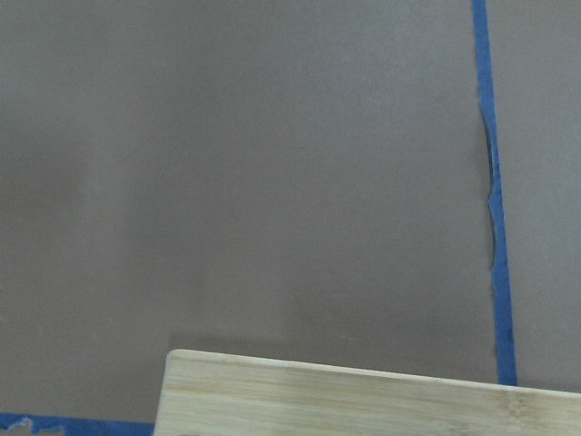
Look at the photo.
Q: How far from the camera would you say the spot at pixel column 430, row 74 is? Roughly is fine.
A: Approximately 0.29 meters.
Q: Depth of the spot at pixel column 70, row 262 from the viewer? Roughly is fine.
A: The camera is 0.26 meters from the spot at pixel column 70, row 262.
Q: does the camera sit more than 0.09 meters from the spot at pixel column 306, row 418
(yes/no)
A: Yes.
